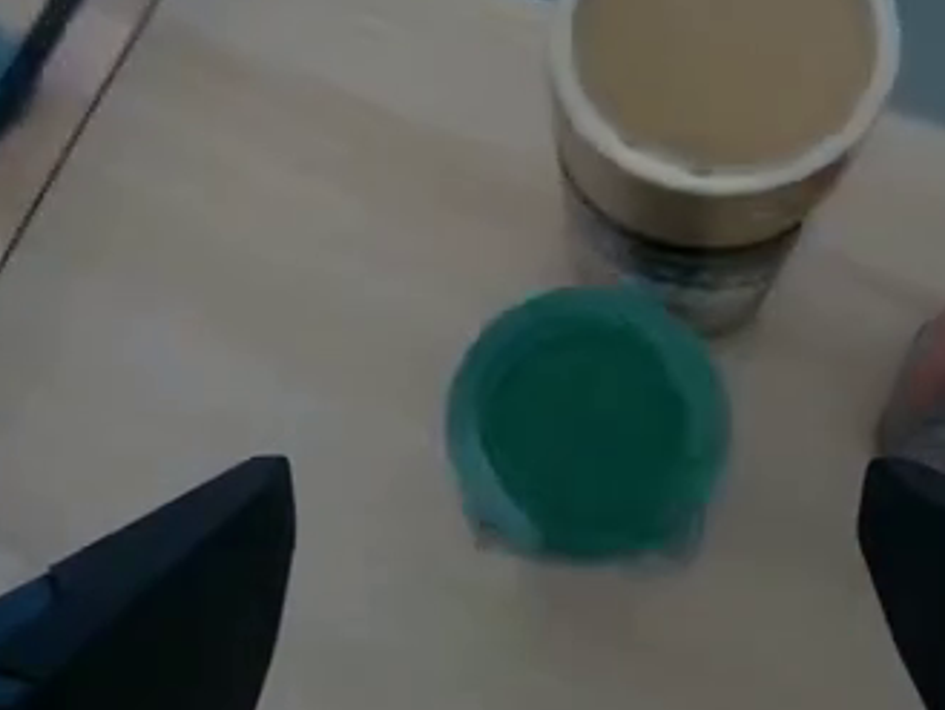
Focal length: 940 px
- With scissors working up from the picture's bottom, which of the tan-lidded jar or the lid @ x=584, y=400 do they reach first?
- the lid
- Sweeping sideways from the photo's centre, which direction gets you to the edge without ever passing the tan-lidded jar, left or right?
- left
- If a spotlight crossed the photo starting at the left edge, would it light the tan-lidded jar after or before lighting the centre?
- after
